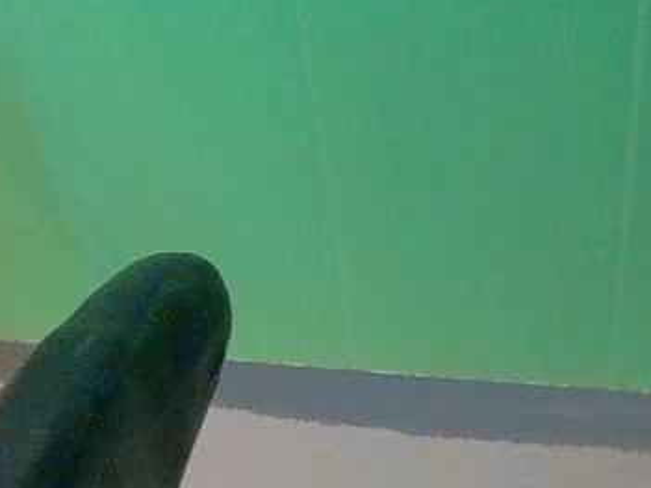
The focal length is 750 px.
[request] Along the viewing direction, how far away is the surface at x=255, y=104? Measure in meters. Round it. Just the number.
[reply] 0.30
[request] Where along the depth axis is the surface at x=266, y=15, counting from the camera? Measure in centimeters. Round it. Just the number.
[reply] 28
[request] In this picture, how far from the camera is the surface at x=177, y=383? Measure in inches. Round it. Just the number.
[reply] 3
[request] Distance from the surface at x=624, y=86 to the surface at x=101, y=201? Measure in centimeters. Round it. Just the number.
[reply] 23
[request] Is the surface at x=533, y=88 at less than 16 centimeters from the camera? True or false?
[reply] False.
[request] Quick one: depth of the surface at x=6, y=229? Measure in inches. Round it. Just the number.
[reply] 15
